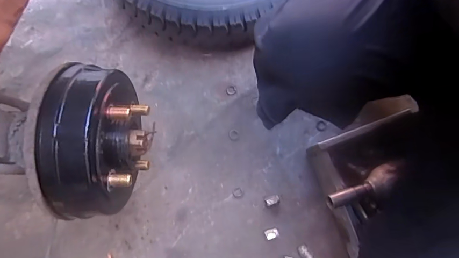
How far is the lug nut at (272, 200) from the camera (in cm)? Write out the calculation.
Endpoints: (264, 202), (279, 197)
True size ≈ 3.1 cm
Size in pixels = √((279 - 264)² + (202 - 197)²) = 16 px
Focal length ≈ 320 px
Distance = focal length × true size / size in pixels = 320 × 3.1 / 16 = 62.0 cm
